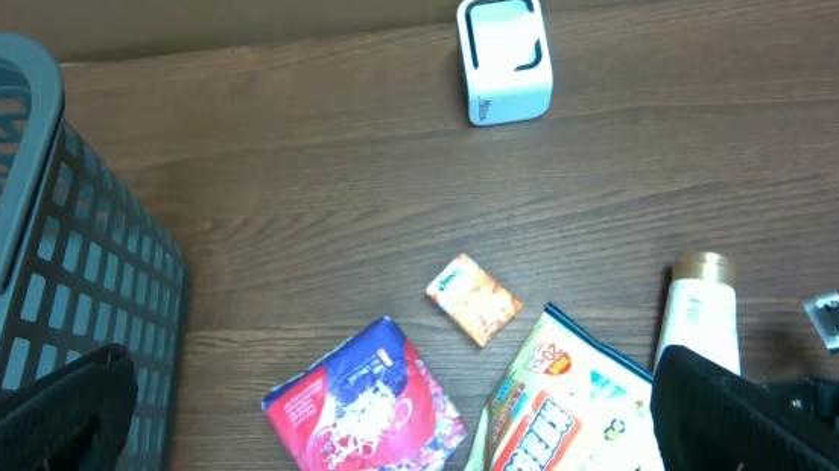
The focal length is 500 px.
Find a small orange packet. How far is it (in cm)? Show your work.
Location: (465, 290)
Edges: (444, 269), (502, 327)
Size in the image = √((502 - 444)² + (327 - 269)²) = 82 px
Actual size ≈ 7.4 cm
Depth = focal length · actual size / size in the image = 500 · 7.4 / 82 = 45.1 cm
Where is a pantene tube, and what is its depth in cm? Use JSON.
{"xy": [698, 316], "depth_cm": 41.9}
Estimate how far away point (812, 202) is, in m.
0.482
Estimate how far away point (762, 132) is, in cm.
52.0
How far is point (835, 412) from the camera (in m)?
0.333
